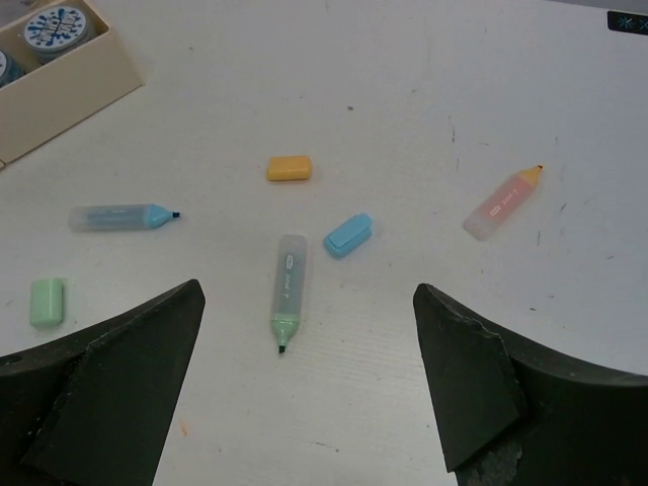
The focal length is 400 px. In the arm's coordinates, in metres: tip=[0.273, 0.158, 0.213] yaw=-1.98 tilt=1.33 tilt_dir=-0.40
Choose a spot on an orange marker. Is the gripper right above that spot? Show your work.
Orange marker: pixel (487, 218)
Where the gripper would land: (327, 369)
Offset right in the image ≈ 0.150 m
Offset up in the image ≈ 0.137 m
Image right, in the arm's axes = (cos(yaw), sin(yaw)) = (cos(-1.98), sin(-1.98)) = (-0.398, -0.917)
Image up, in the arm's axes = (-sin(yaw), cos(yaw)) = (0.917, -0.398)
Move = offset right × image right + offset up × image up = 0.150 × (-0.398, -0.917) + 0.137 × (0.917, -0.398) = (0.066, -0.192) m
Goal = tip + move = (0.273, 0.158) + (0.066, -0.192) = (0.339, -0.034) m
Length of the move = √(0.066² + (-0.192)²) = 0.203 m
Lined up (within 0.02 m)? 0.203 ≥ 0.02, so no
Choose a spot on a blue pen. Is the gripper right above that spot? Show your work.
Blue pen: pixel (136, 217)
Where the gripper would land: (327, 369)
Offset right in the image ≈ -0.178 m
Offset up in the image ≈ 0.133 m
Image right, in the arm's axes = (cos(yaw), sin(yaw)) = (cos(-1.98), sin(-1.98)) = (-0.398, -0.917)
Image up, in the arm's axes = (-sin(yaw), cos(yaw)) = (0.917, -0.398)
Move = offset right × image right + offset up × image up = -0.178 × (-0.398, -0.917) + 0.133 × (0.917, -0.398) = (0.193, 0.110) m
Goal = tip + move = (0.273, 0.158) + (0.193, 0.110) = (0.466, 0.268) m
Length of the move = √(0.193² + 0.110²) = 0.222 m
Lined up (within 0.02 m)? 0.222 ≥ 0.02, so no
